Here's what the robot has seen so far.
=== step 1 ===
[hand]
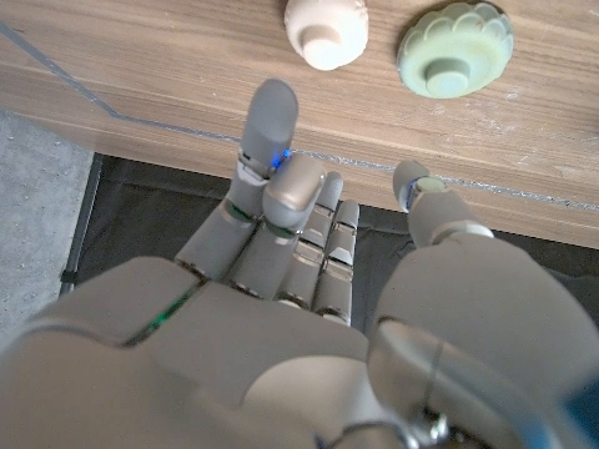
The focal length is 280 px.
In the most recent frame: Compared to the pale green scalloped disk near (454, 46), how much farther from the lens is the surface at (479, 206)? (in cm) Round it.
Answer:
around 34 cm
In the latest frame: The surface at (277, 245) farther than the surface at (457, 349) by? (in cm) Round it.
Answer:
around 5 cm
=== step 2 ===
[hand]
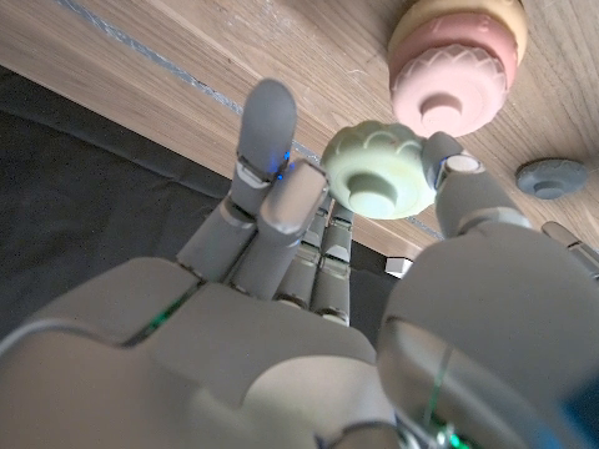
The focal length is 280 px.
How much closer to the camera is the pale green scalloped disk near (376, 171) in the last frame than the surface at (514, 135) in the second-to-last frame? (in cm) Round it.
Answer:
13 cm
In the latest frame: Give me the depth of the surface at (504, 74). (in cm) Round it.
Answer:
around 17 cm
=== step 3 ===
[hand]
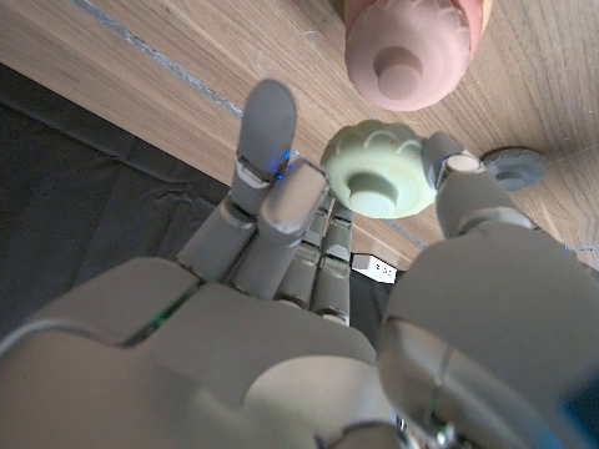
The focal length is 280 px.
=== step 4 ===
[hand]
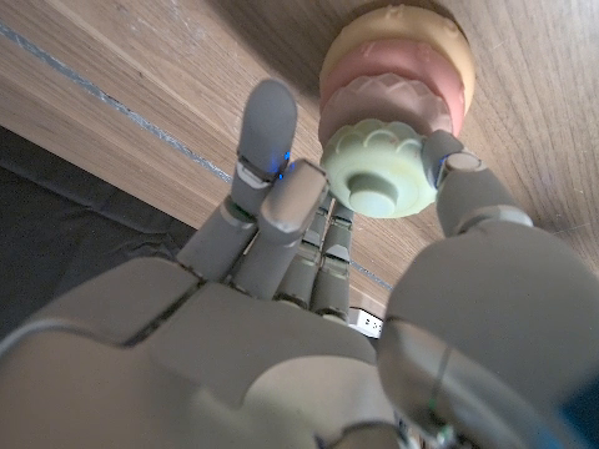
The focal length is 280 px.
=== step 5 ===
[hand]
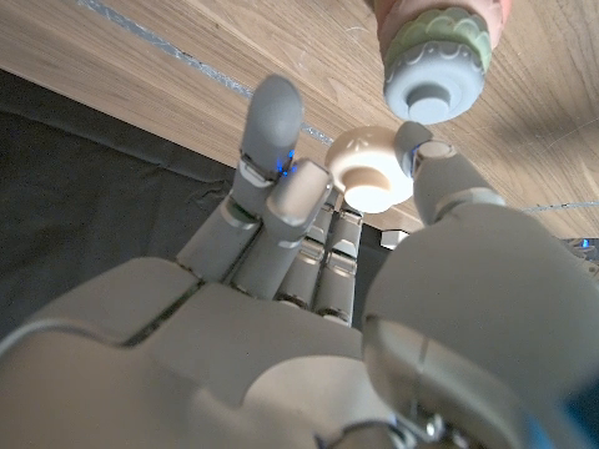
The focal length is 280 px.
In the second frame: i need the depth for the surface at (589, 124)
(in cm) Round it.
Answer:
around 23 cm
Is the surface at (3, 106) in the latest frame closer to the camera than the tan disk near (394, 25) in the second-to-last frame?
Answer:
no
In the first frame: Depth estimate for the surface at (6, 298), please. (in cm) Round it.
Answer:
around 54 cm
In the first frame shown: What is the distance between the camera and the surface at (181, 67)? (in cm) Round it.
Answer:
around 26 cm
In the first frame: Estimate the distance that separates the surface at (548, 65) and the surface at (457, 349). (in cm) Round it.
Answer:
around 22 cm
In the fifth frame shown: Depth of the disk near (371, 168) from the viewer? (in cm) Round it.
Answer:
around 13 cm
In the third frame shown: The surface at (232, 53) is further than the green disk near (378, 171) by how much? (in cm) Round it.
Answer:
around 15 cm
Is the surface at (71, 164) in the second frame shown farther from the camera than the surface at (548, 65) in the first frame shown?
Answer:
yes
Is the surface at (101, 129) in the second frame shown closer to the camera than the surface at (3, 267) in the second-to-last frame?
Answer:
no
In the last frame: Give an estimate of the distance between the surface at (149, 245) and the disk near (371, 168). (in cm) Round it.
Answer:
around 49 cm
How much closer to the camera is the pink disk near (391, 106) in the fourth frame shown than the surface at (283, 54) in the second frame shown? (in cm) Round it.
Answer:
14 cm
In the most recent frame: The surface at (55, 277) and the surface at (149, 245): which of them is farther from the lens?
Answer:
the surface at (149, 245)
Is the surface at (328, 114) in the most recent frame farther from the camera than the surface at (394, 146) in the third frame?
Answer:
yes
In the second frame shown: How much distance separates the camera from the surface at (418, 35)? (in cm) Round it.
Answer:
around 18 cm
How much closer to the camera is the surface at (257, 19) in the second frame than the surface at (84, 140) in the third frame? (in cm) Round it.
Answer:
24 cm
